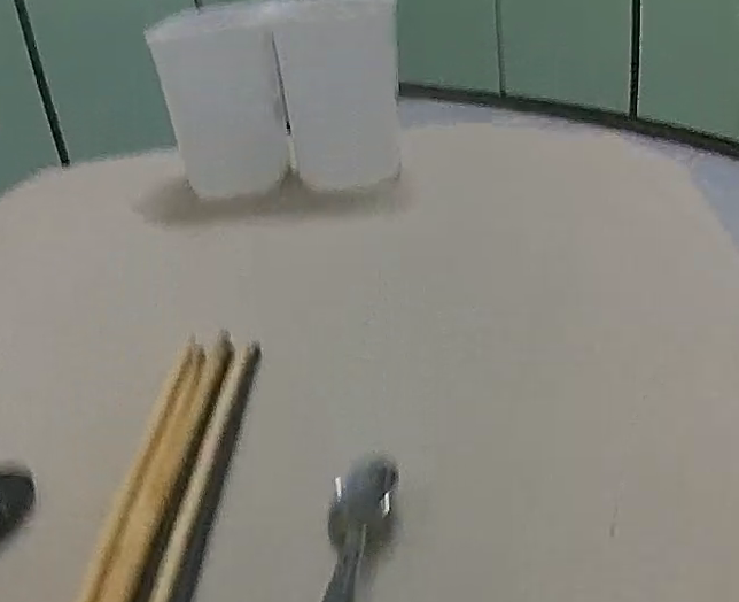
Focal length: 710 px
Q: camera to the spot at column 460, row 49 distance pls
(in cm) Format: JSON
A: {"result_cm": 239.3}
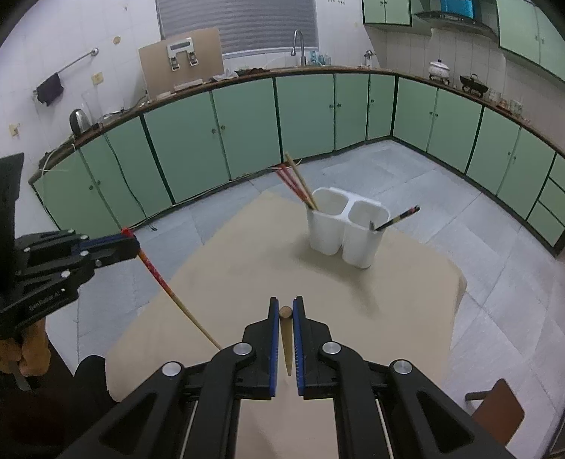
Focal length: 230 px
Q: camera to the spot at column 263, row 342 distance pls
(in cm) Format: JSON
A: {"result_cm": 8.0}
